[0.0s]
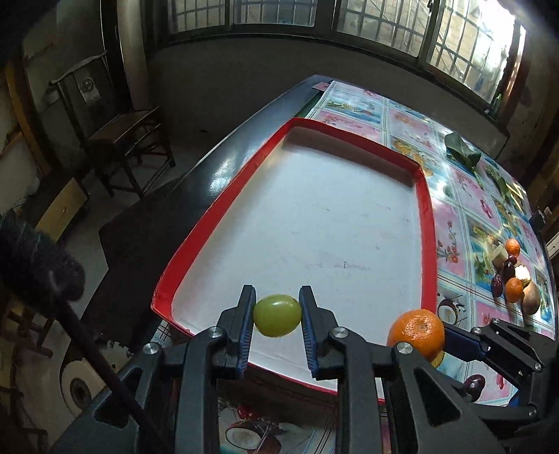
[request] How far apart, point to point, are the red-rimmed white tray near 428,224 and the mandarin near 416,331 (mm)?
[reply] 159 mm
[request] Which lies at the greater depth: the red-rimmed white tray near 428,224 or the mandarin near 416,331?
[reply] the red-rimmed white tray
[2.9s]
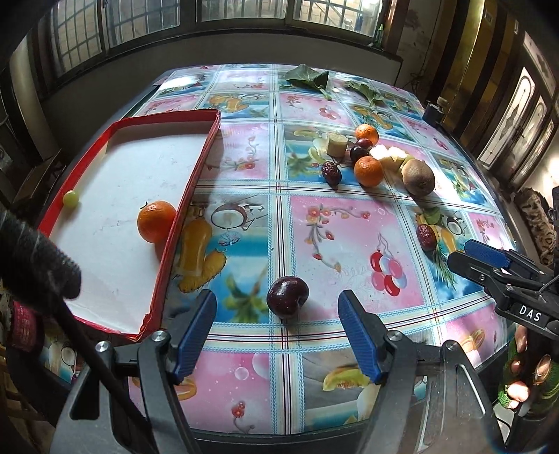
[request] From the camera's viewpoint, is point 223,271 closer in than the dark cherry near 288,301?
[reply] no
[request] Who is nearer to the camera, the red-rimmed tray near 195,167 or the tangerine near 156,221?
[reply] the tangerine
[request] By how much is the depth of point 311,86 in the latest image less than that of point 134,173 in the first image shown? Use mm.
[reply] 887 mm
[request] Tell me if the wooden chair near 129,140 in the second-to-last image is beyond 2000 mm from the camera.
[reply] no
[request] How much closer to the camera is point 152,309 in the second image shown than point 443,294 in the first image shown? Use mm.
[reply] 57 mm
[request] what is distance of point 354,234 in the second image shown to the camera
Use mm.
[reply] 199 mm
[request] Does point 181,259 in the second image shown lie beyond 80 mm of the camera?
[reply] yes
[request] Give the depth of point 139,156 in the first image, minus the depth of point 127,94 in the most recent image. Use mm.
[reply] 432 mm
